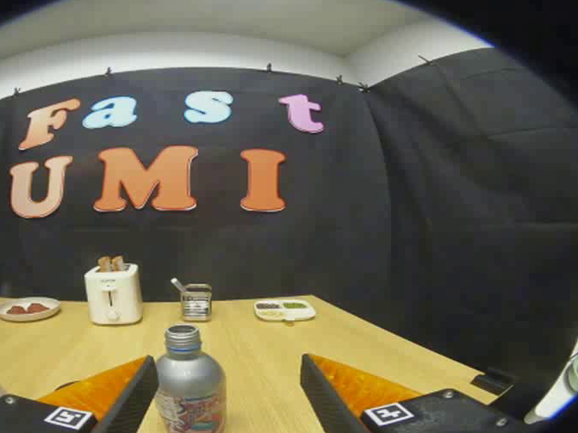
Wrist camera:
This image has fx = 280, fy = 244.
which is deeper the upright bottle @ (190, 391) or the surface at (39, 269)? surface at (39, 269)
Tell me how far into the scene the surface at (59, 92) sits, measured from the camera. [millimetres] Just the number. 725
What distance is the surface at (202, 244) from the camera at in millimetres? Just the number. 877
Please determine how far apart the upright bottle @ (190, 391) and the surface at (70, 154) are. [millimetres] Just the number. 998
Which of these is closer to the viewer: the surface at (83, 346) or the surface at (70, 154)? surface at (83, 346)
